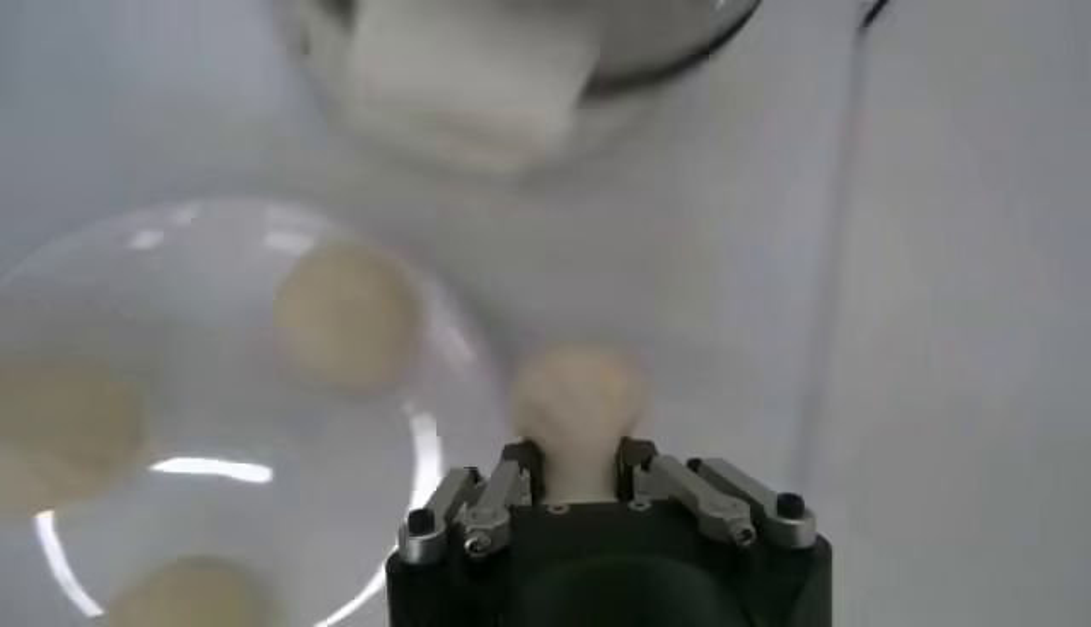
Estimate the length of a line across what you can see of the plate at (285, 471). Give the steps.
Real span ~ 23.0 cm
Opposite edges: (253, 201), (253, 569)
Span in pixels = 569 - 201 = 368 px
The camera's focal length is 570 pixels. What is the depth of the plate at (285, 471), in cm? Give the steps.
Distance = focal length * real span / span in pixels = 570 * 23.0 / 368 = 35.6 cm
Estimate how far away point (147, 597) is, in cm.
32.6
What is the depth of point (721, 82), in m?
0.478
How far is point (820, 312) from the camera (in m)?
0.493
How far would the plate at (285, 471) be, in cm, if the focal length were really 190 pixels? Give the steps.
Distance = focal length * real span / span in pixels = 190 * 23.0 / 368 = 11.9 cm
